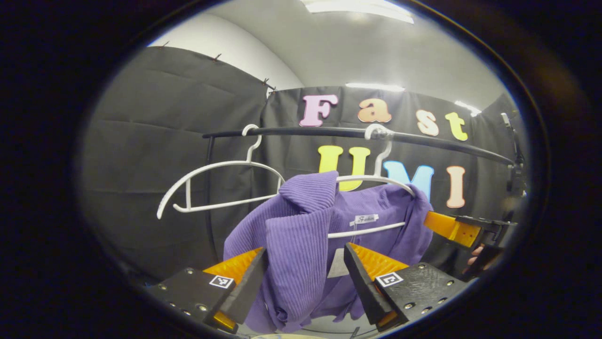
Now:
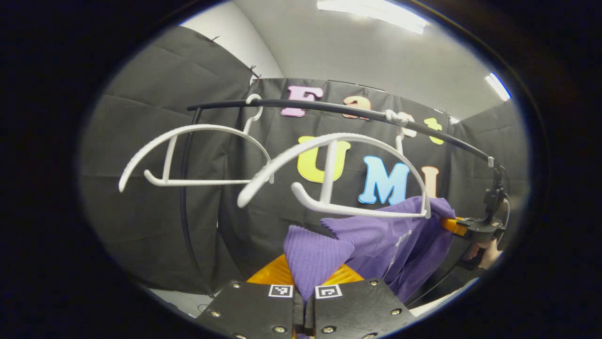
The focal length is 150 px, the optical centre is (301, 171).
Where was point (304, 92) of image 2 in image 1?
[319, 100]
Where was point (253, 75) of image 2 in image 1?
[268, 88]
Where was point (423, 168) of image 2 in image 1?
[448, 169]
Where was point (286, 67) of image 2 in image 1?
[301, 74]
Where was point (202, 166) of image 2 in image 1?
[230, 180]
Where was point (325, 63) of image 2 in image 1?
[339, 66]
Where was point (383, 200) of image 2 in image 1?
hidden
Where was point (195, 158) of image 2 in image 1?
[222, 173]
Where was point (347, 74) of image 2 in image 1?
[364, 75]
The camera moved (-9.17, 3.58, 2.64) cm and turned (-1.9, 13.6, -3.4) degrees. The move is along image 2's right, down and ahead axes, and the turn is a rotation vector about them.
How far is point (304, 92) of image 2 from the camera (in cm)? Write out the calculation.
Match in image 1: (319, 100)
Lens distortion: too large to triangulate
Estimated depth ≈ 102.2 cm
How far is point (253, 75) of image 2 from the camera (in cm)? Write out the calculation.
Match in image 1: (268, 88)
Lens distortion: too large to triangulate
Estimated depth ≈ 108.1 cm
